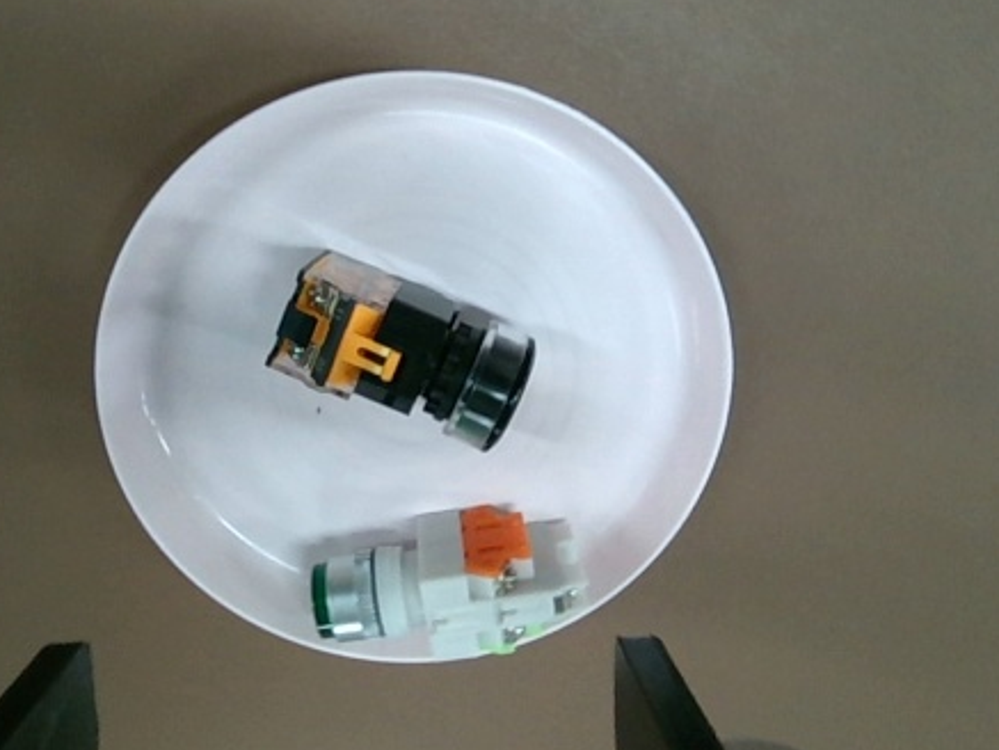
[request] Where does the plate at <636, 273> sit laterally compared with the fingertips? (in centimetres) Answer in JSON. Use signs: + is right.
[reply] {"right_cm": 7.8}
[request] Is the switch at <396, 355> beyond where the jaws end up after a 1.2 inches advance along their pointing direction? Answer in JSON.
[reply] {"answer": true}
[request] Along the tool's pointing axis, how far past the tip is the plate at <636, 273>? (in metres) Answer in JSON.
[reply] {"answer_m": 0.105}
